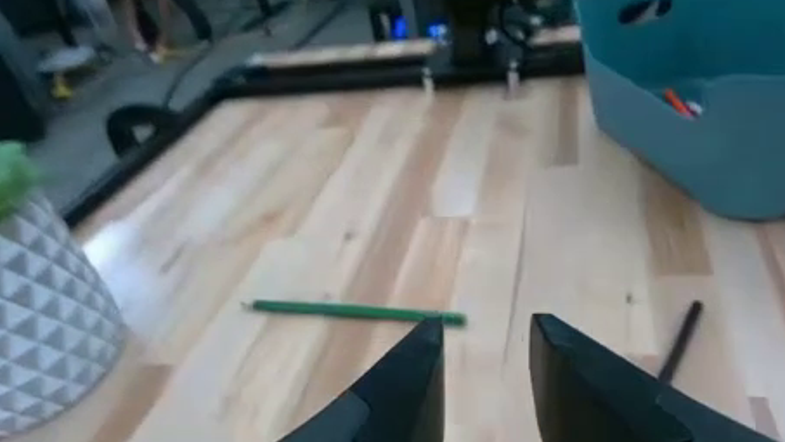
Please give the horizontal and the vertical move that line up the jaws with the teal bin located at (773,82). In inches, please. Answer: right: 7.6 in, then up: 1.3 in
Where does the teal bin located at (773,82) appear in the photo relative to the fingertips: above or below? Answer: above
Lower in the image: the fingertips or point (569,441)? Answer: point (569,441)
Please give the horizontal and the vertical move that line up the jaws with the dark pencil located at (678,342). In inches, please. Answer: right: 5.5 in, then down: 4.7 in
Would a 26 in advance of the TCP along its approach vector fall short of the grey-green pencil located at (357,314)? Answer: no
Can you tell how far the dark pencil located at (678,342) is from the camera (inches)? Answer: 13.4 in
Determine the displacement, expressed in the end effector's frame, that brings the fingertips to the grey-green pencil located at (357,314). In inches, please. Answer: left: 2.5 in, then down: 5.2 in, then forward: 10.5 in
